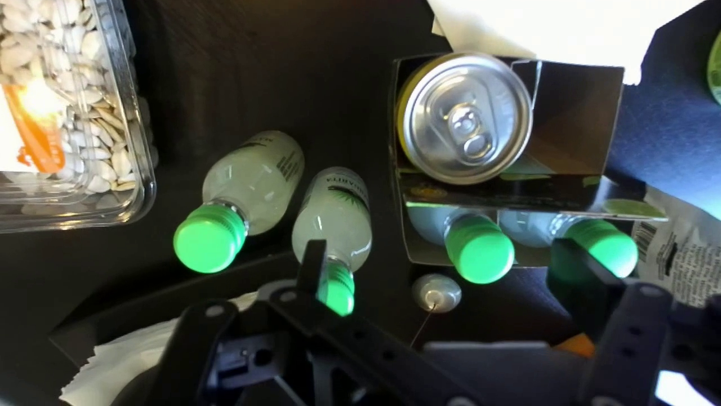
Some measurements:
Between the yellow can at (467, 121) and the surface at (446, 24), what's closest to the camera?
the yellow can at (467, 121)
the surface at (218, 362) or the surface at (216, 248) nearer to camera
the surface at (218, 362)
which is deeper the surface at (35, 30) or the surface at (52, 201)
the surface at (52, 201)
What depth does the camera see the surface at (560, 207) at?
approx. 0.183 metres
